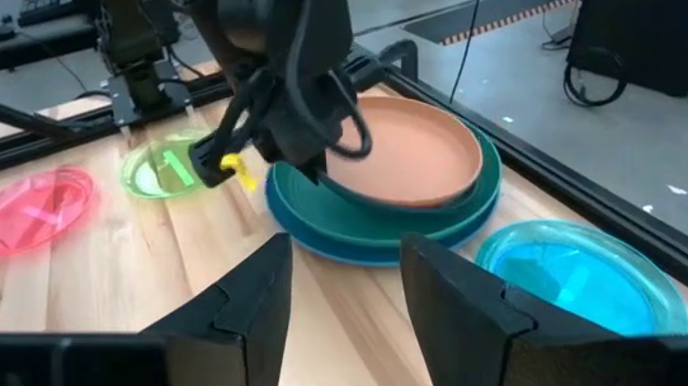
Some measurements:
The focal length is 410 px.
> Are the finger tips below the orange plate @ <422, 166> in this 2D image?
Yes.
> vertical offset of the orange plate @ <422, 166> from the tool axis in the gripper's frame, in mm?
Move the gripper 101 millimeters down.
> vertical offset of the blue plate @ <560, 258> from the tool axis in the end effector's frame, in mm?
Move 150 millimeters down.
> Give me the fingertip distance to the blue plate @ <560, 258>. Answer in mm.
357 millimeters from the fingertips.
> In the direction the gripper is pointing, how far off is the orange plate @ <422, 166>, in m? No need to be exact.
0.36 meters from the fingertips.
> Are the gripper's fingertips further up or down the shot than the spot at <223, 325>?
In the shot, the gripper's fingertips appear further up.
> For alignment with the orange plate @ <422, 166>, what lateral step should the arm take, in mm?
Close to 115 millimeters right.
